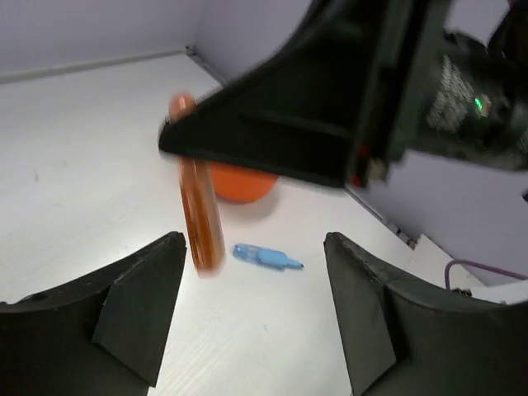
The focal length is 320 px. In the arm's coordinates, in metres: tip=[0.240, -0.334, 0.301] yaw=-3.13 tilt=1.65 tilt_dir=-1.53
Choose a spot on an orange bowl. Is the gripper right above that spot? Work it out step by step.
Orange bowl: pixel (239, 185)
Where the gripper would land: (158, 389)
Offset right in the picture ~ 0.053 m
Offset up in the picture ~ 0.270 m
Picture right, in the arm's axes = (cos(yaw), sin(yaw)) = (cos(-3.13), sin(-3.13)) = (-1.000, -0.012)
Picture up, in the arm's axes = (-sin(yaw), cos(yaw)) = (0.012, -1.000)
Move = offset right * picture right + offset up * picture up = 0.053 * (-1.000, -0.012) + 0.270 * (0.012, -1.000) = (-0.050, -0.271) m
Goal = tip + move = (0.240, -0.334) + (-0.050, -0.271) = (0.190, -0.605) m
Length of the move = sqrt((-0.050)**2 + (-0.271)**2) = 0.276 m
Lined up (within 0.02 m)? 0.276 >= 0.02, so no
